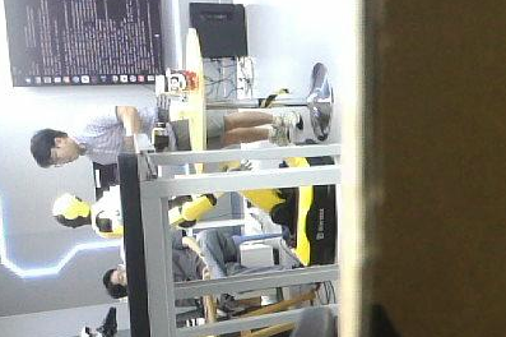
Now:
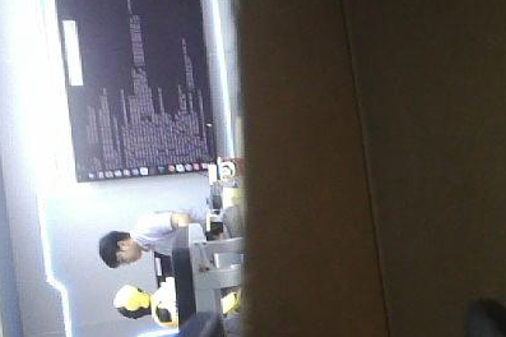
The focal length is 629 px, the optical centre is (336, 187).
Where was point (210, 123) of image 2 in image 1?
[158, 33]
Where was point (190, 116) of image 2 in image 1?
[137, 25]
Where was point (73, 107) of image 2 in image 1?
[10, 6]
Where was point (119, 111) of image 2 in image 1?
[60, 14]
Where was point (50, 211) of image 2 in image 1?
out of view
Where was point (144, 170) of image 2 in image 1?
[86, 78]
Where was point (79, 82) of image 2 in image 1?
out of view
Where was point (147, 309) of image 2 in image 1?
[86, 218]
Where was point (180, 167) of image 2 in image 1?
[124, 78]
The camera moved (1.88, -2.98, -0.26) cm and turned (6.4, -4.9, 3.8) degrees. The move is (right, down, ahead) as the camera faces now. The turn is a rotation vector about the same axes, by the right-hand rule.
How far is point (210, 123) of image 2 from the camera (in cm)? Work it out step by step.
Same point in image 1: (158, 33)
Lens distortion: small
Corrected for the turn = (158, 33) rotated by (-6.4, 4.9, -3.8) degrees = (211, 118)
Disparity in y = 118 − 123 = -5 px, too small to triangulate
Estimated depth ≈ 551.7 cm
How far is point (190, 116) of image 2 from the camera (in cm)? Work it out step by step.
Same point in image 1: (137, 25)
Lens distortion: small
Corrected for the turn = (137, 25) rotated by (-6.4, 4.9, -3.8) degrees = (191, 112)
Disparity in y = 112 − 116 = -4 px, too small to triangulate
Estimated depth ≈ 548.7 cm
